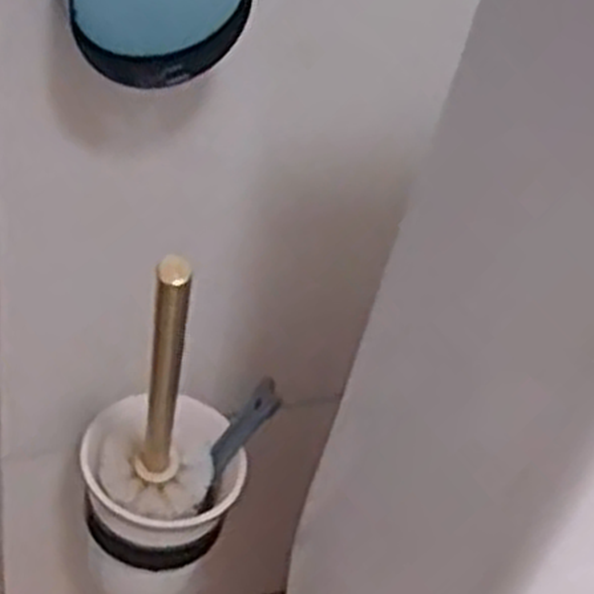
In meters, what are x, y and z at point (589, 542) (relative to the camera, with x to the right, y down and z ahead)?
(0.154, 0.130, 0.558)

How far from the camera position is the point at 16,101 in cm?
51.7

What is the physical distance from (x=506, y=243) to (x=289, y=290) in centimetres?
32.7

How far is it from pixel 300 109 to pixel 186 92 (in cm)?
7.1

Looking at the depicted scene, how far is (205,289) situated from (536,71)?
0.359 meters

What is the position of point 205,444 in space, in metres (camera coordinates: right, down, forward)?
(-0.060, 0.095, 0.662)

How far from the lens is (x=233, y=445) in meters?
0.664

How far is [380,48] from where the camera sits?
1.866 feet

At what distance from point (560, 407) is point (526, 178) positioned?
7.5 centimetres

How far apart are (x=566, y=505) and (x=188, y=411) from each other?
0.363 meters

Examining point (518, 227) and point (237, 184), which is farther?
point (237, 184)

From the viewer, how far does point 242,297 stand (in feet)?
2.174

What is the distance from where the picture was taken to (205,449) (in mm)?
659

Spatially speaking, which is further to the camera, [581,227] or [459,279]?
[459,279]

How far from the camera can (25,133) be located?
534 mm

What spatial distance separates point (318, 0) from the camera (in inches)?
21.08

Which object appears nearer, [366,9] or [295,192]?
[366,9]

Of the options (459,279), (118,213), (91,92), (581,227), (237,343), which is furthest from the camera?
(237,343)

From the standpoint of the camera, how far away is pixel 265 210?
0.623 meters

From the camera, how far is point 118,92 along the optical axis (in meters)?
0.533

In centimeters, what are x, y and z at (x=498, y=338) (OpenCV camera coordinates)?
(6.9, 1.4, 35.6)

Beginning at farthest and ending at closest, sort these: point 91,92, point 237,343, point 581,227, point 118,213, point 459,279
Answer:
point 237,343 > point 118,213 > point 91,92 > point 459,279 > point 581,227

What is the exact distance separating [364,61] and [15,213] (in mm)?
217
